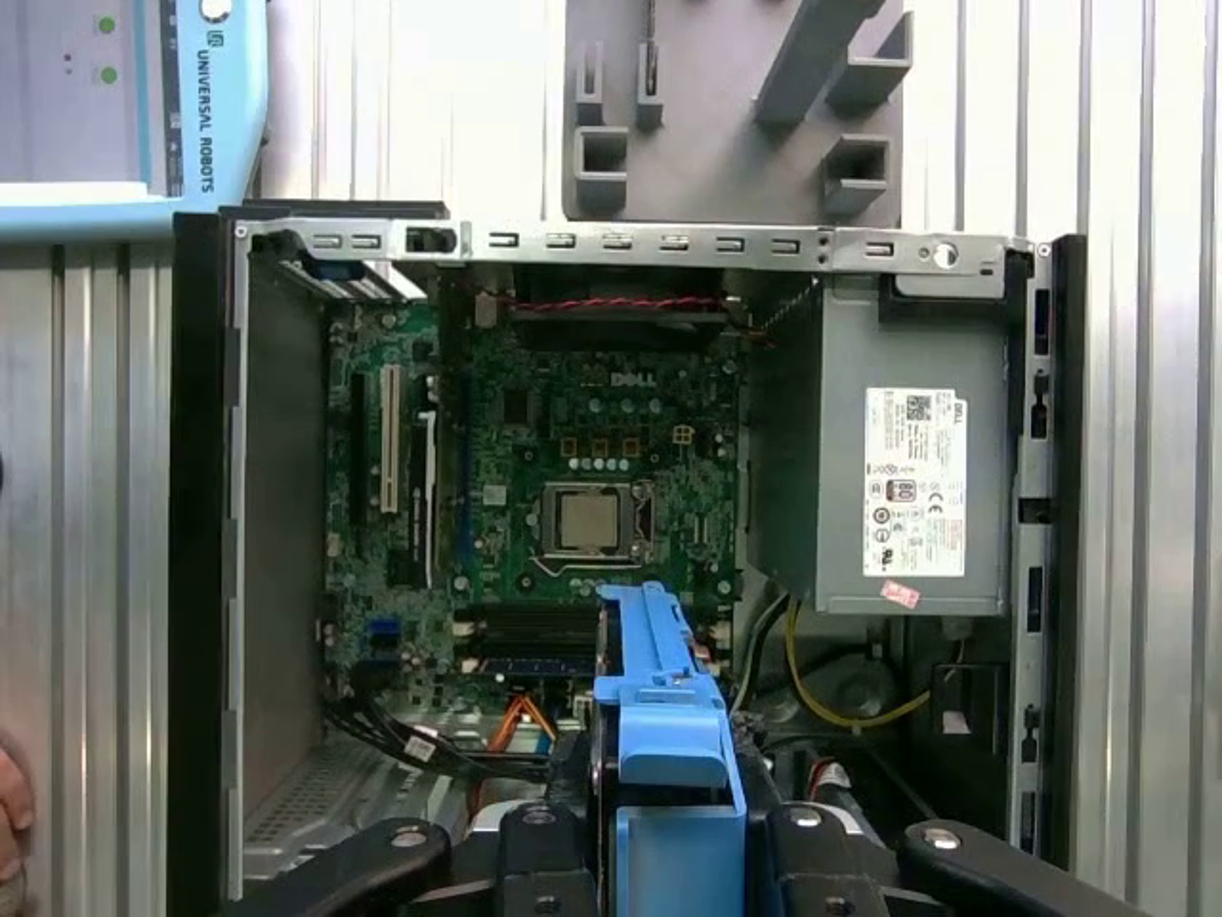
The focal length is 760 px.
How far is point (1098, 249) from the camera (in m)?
0.469
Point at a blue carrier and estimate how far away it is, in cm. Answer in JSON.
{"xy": [661, 738], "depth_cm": 12.9}
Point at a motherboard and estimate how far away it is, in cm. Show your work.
Pixel: (573, 488)
Endpoints: (326, 500), (737, 506)
Size in the image = sqrt((737 - 326)^2 + (506 - 500)^2) = 411 px
True size ≈ 24.3 cm
Distance = focal length * true size / size in the image = 760 * 24.3 / 411 = 44.9 cm
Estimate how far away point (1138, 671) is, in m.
0.471
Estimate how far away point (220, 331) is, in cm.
29.2
